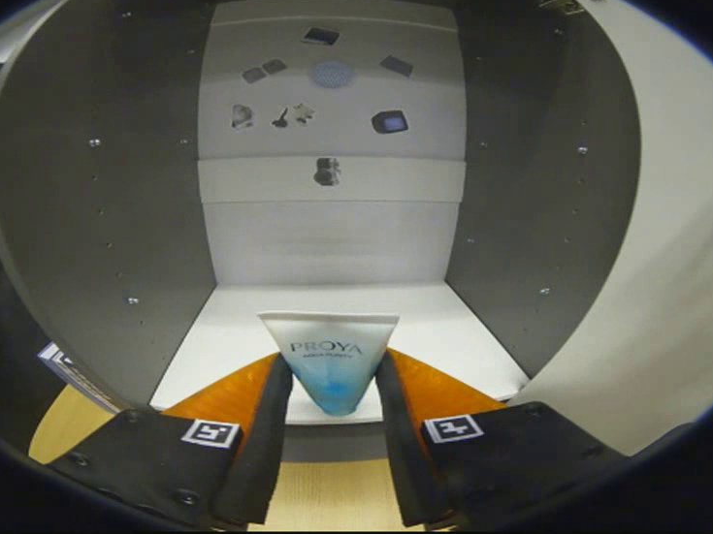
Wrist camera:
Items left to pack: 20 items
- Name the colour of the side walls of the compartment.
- Dark grey
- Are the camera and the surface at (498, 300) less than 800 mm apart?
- yes
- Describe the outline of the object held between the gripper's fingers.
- Tapered, wide at the top
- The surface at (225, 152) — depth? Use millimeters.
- 372 mm
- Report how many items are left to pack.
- 20 items
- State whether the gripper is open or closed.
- The gripper is partly closed, with its fingers gripping a tube.
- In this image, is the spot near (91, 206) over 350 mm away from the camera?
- no
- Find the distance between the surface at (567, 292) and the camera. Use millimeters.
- 231 mm
